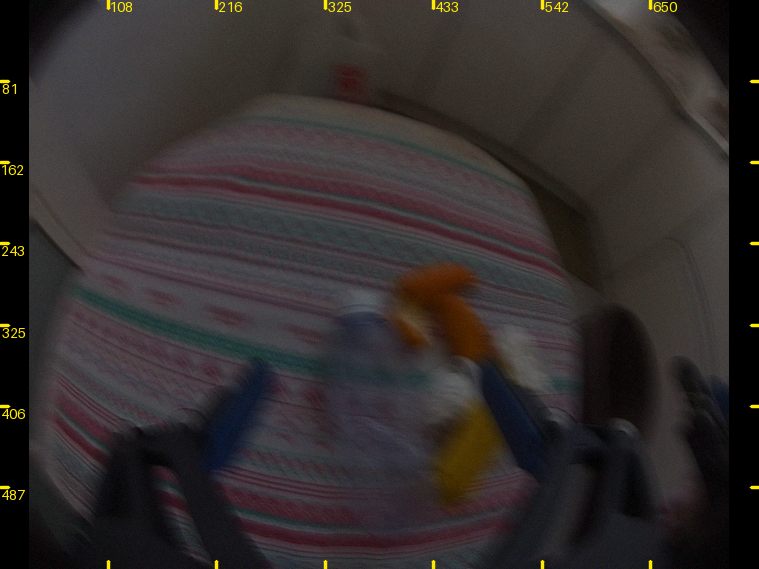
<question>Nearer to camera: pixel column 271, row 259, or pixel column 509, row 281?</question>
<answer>Pixel column 271, row 259.</answer>
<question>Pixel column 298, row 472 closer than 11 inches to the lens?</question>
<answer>Yes.</answer>
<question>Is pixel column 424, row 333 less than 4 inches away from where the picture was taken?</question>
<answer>No.</answer>
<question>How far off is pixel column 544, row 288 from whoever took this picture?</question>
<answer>11.8 inches.</answer>
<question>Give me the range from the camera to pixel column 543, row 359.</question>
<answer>9.9 inches.</answer>
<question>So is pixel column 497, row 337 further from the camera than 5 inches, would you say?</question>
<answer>Yes.</answer>
